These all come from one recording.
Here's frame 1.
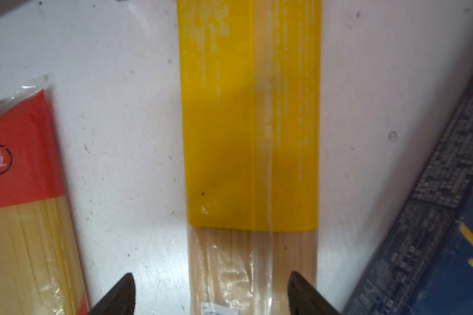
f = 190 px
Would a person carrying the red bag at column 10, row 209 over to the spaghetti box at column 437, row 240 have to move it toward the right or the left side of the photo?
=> right
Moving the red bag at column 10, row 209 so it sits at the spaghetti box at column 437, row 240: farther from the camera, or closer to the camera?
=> closer
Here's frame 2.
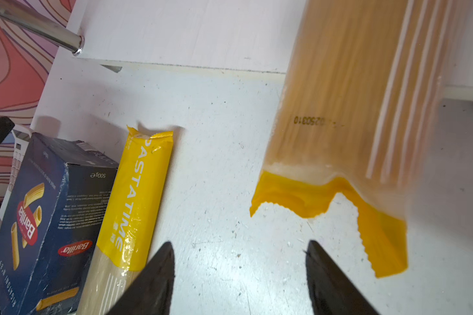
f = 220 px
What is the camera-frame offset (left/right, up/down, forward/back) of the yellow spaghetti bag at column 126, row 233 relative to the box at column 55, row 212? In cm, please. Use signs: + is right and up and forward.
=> (8.3, -2.1, -0.1)
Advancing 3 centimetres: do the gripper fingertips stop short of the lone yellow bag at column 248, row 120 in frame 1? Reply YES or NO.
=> YES
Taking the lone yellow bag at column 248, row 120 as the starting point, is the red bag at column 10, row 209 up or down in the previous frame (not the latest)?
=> down
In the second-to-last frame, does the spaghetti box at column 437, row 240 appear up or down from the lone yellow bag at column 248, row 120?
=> down
